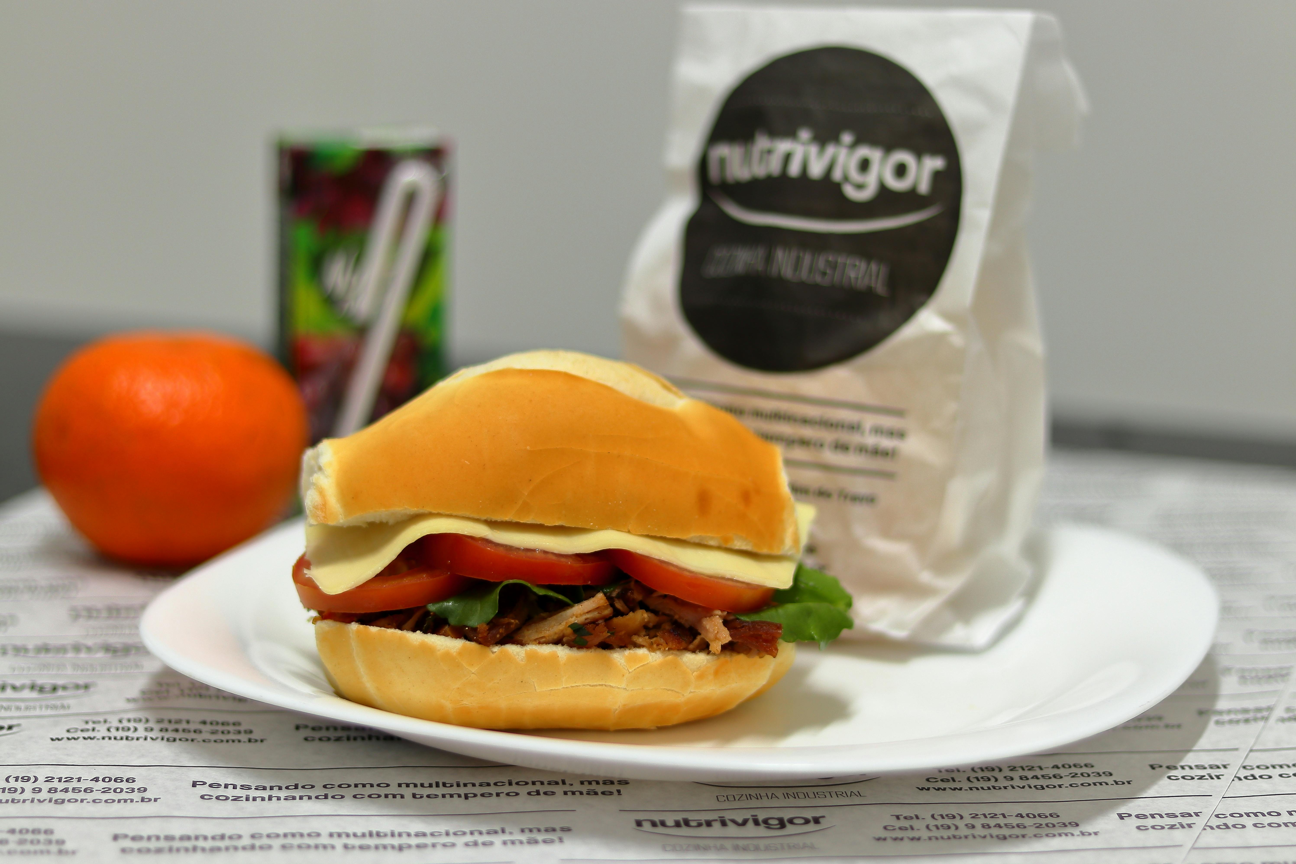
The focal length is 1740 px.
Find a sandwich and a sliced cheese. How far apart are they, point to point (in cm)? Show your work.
Sandwich: pixel (557, 553), depth ~ 39.8 cm
Sliced cheese: pixel (388, 539), depth ~ 39.6 cm
Offset across the image ~ 3.9 cm
Depth offset = 39.8 - 39.6 = 0.2 cm
Straight-line distance = sqrt(offset across the image**2 + depth offset**2) = sqrt(3.9**2 + 0.2**2) = 3.9 cm
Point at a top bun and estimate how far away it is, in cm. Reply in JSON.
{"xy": [559, 456], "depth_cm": 39.9}
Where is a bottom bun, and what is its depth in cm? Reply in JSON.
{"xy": [537, 679], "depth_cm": 39.0}
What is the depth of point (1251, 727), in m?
0.43
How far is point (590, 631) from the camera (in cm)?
39.9
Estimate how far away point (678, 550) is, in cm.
40.4
